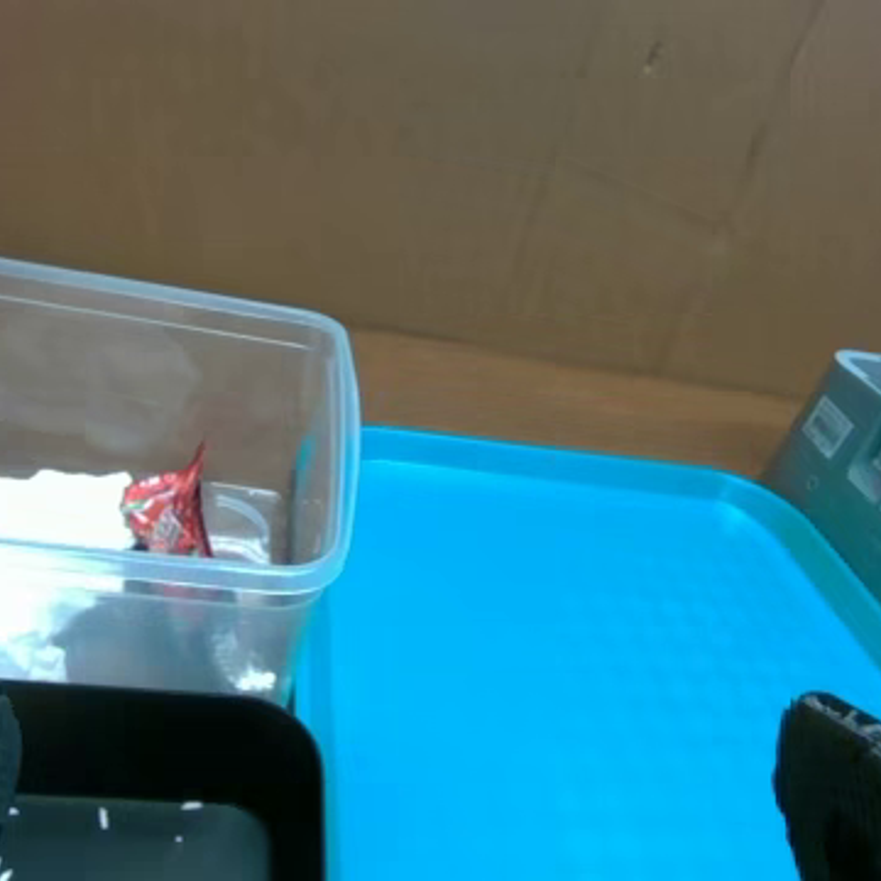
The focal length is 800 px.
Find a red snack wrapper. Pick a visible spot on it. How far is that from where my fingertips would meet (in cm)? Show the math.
Where the fingertips would meet: pixel (394, 724), depth ~ 9.5 cm
Red snack wrapper: pixel (162, 500), depth ~ 36.6 cm
Ahead = object depth - fingertip depth = 36.6 - 9.5 = 27.1 cm
Right of the fingertips ~ -10.9 cm
Down from the fingertips ~ -0.7 cm
Straight-line distance = sqrt(ahead**2 + right**2 + down**2) = sqrt(27.1**2 + (-10.9)**2 + (-0.7)**2) = 29.2 cm
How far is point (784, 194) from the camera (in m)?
0.592
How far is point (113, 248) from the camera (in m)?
0.588
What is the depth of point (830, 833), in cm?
8.5
